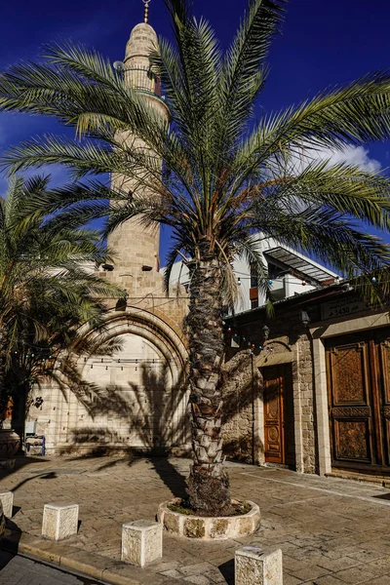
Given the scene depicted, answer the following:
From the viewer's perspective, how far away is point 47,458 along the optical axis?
46.7 feet

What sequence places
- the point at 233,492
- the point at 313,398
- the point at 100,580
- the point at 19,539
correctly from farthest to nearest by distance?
the point at 313,398, the point at 233,492, the point at 19,539, the point at 100,580

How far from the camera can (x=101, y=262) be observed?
1467 centimetres

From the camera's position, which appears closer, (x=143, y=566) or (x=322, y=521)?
(x=143, y=566)

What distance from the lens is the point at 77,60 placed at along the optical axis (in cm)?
653

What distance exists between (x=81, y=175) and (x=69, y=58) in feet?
5.46

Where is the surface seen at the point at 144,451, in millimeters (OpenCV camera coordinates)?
(-1635, 5191, 15453)

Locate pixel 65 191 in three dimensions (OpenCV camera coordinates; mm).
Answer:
(-2091, -1633, 7680)

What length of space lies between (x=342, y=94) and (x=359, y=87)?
215 mm

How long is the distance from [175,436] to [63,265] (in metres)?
6.78

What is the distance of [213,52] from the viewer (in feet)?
22.2

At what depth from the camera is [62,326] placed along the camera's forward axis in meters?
15.4

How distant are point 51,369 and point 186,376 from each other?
445cm

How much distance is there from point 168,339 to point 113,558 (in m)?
11.0

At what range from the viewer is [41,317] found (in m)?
15.1

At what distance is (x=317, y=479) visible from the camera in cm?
1019

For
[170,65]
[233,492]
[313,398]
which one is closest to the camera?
[170,65]

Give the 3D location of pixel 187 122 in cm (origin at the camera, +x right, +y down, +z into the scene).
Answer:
(-11, -253, 707)

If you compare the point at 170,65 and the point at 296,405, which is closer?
the point at 170,65

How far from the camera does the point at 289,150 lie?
679 centimetres

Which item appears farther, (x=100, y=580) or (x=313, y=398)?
(x=313, y=398)

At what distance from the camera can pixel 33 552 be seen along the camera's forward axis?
5539 mm

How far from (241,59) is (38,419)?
1262 centimetres
